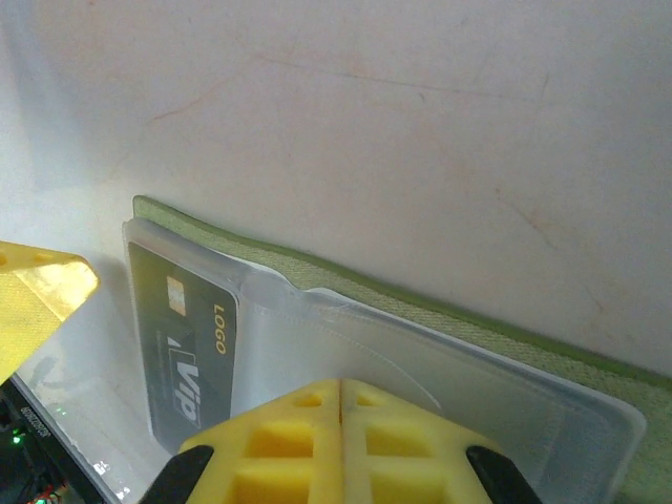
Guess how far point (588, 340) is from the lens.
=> 2.7 in
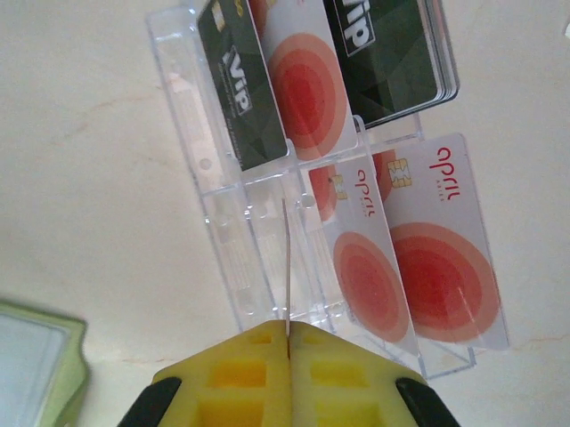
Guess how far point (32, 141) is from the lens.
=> 8.2 in
